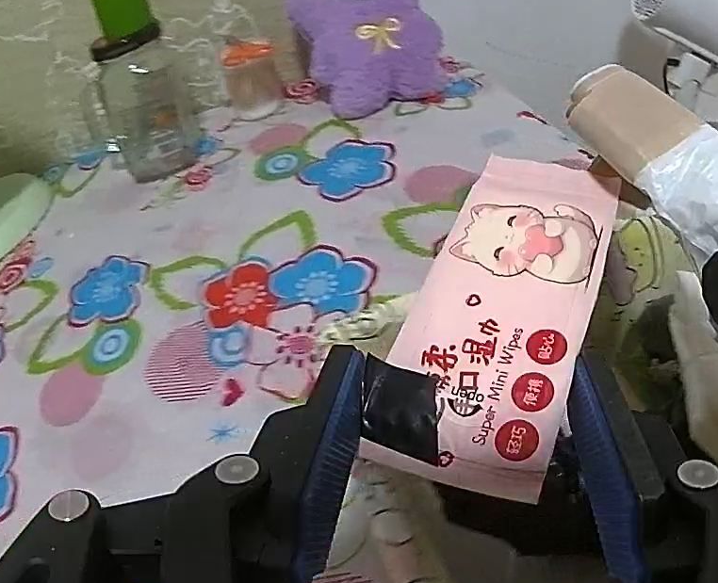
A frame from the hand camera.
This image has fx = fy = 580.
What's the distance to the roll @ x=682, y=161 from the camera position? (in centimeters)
12.3 centimetres
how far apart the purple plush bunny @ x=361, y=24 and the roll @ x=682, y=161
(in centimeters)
45.1 centimetres
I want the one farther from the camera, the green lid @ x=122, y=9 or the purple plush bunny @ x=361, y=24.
The purple plush bunny
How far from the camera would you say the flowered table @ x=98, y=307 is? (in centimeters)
40.6 centimetres
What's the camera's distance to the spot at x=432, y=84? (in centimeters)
54.0 centimetres
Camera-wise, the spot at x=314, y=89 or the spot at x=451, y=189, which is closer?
The spot at x=451, y=189
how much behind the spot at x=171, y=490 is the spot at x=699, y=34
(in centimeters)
27.7 centimetres
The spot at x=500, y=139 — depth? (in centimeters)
46.4 centimetres
